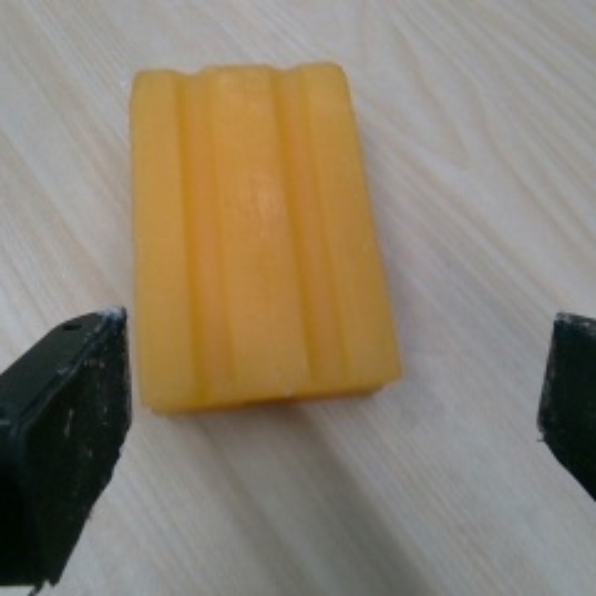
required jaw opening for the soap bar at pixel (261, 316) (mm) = 68
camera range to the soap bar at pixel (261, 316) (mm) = 149
